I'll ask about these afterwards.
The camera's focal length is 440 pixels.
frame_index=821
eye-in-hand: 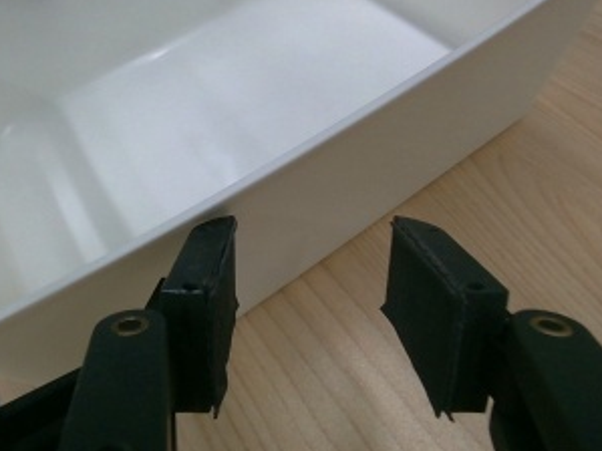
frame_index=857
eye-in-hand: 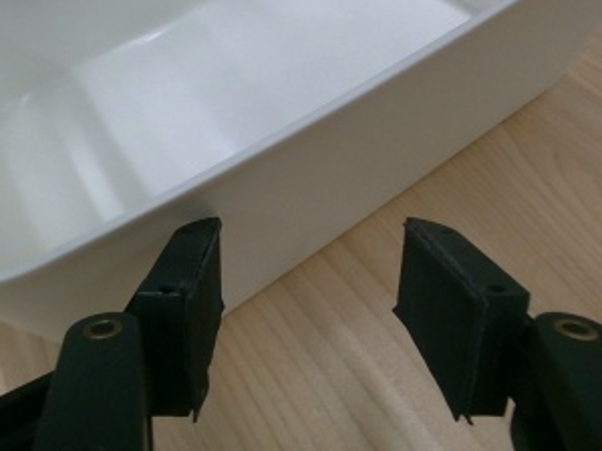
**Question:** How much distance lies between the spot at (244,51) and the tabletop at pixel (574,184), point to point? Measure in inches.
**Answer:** 7.0in

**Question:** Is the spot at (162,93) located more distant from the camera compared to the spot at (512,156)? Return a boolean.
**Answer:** true

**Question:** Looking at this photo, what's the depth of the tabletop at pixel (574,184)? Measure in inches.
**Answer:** 7.6in

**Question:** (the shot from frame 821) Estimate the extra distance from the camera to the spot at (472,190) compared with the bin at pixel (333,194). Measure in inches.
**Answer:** 2.7in

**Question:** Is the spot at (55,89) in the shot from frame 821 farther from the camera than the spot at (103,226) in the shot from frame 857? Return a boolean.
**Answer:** true

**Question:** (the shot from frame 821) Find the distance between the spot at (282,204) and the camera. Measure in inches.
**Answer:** 4.5in

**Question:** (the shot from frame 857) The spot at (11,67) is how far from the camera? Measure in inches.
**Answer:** 9.0in

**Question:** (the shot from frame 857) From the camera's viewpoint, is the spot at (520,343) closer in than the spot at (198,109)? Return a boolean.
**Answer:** true

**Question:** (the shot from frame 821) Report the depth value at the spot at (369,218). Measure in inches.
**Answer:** 7.3in

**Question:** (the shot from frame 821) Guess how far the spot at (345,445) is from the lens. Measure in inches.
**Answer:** 6.1in

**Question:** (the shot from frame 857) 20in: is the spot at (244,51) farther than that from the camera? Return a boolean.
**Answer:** false

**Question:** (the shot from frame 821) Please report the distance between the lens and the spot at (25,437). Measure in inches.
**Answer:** 2.3in

